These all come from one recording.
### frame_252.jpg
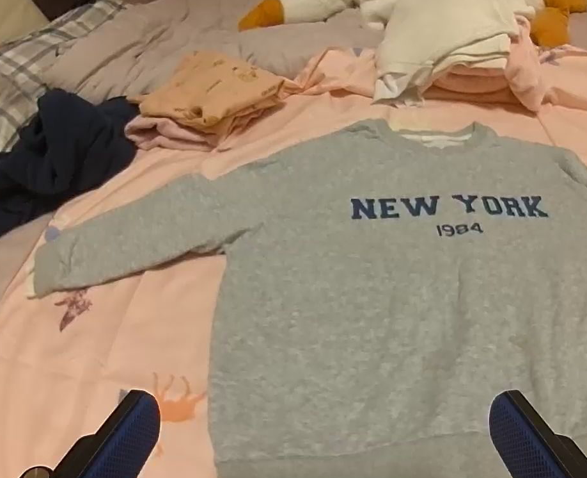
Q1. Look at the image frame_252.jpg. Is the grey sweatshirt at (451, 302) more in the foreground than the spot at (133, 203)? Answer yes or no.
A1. yes

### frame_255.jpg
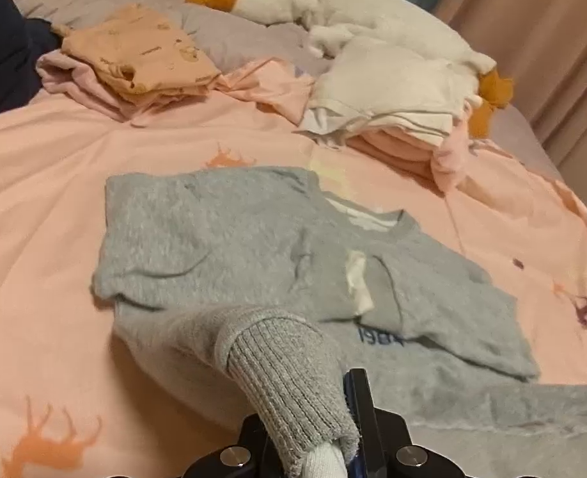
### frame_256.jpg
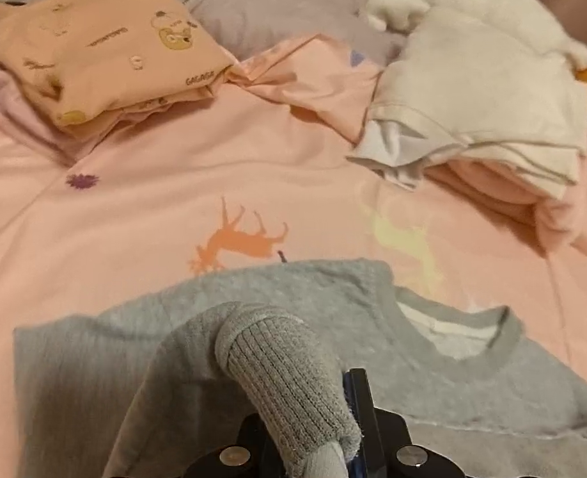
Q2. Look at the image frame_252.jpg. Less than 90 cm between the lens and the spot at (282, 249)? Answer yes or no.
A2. yes

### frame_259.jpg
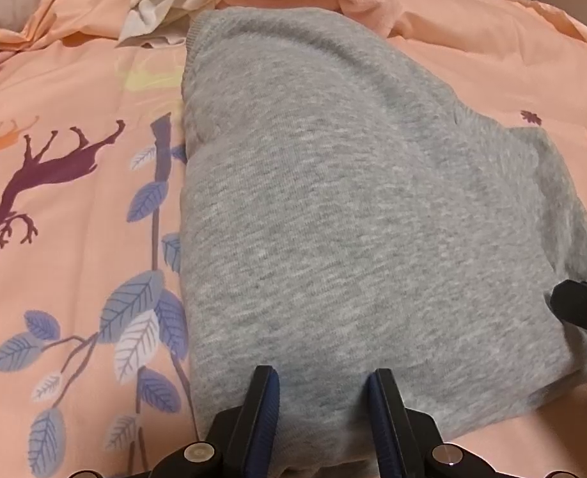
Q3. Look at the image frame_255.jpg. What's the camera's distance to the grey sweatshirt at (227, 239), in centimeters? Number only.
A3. 34.1

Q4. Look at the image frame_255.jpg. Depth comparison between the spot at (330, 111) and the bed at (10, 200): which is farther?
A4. spot at (330, 111)

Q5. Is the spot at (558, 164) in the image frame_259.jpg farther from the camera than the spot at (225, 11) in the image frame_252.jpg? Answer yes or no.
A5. no

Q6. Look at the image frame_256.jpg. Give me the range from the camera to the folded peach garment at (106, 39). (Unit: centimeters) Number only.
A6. 24.8

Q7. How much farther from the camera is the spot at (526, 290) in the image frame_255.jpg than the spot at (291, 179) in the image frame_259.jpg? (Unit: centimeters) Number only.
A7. 39.4

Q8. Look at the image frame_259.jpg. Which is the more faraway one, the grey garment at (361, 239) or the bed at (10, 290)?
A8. bed

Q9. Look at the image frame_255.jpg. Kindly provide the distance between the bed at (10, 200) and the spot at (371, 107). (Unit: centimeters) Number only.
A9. 49.5

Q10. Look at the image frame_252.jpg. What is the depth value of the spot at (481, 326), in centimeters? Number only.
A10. 28.0

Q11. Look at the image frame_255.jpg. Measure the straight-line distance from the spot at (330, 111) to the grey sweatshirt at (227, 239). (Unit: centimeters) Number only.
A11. 33.8

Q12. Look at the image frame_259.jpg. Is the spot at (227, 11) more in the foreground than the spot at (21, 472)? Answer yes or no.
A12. no

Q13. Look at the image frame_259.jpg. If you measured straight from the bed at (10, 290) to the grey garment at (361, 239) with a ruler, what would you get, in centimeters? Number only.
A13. 16.9

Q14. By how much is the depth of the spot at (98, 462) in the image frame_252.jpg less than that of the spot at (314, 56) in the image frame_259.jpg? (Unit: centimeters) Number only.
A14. 11.9

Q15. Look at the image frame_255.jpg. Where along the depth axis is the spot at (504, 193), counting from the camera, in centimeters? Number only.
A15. 71.3

